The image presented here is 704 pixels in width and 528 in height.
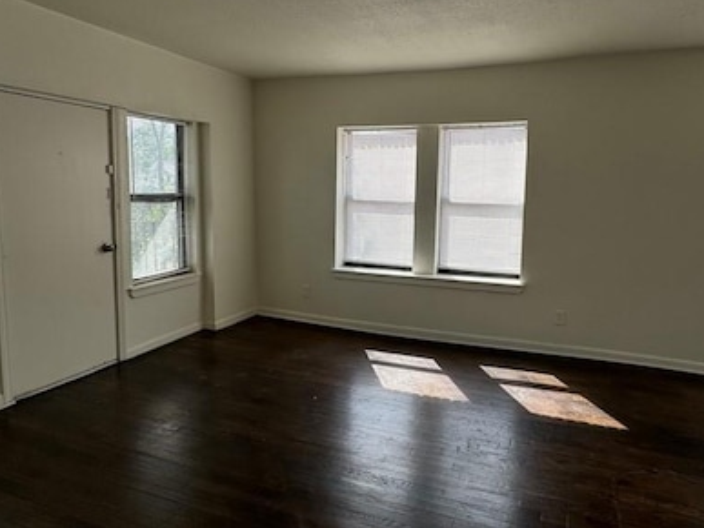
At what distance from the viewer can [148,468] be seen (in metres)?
2.56

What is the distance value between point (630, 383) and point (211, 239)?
12.0ft

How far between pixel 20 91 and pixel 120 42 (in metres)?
0.81

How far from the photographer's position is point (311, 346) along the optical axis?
4.34m

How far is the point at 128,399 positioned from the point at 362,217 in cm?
246

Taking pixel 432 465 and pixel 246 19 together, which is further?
pixel 246 19

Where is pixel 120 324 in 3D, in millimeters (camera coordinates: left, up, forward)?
(1733, -449, 4005)

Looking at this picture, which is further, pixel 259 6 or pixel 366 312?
pixel 366 312

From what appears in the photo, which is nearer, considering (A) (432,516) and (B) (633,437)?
(A) (432,516)

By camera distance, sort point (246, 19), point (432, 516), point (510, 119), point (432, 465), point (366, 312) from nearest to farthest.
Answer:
point (432, 516), point (432, 465), point (246, 19), point (510, 119), point (366, 312)

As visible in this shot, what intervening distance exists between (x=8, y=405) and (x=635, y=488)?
11.6 ft

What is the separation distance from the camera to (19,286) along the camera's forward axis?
3.29 m

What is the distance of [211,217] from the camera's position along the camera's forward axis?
4.63 meters

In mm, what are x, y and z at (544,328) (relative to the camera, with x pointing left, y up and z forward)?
(-1623, -529, 4040)

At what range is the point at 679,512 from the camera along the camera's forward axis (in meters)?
2.06

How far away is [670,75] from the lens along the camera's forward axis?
3.35 m

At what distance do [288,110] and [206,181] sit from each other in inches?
41.1

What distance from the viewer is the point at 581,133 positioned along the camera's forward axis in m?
3.68

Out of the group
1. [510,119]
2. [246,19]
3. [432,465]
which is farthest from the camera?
[510,119]

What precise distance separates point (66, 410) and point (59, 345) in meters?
0.55

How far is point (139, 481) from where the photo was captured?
2456mm

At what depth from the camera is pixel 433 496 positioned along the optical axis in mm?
2250

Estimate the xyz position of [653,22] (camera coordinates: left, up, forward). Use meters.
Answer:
(-1.84, 1.47, 2.79)
